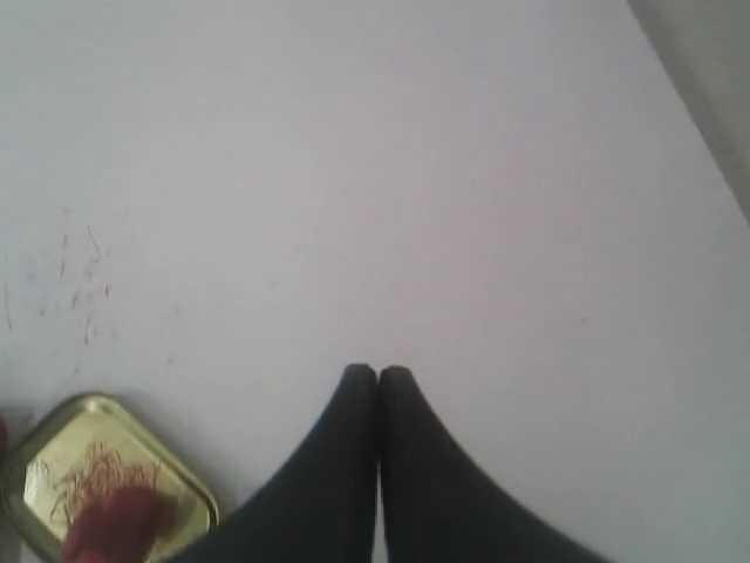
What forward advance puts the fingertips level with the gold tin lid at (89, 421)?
19.9 cm.
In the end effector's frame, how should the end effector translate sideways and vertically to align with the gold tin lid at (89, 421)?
Left 17.2 cm / down 14.6 cm.
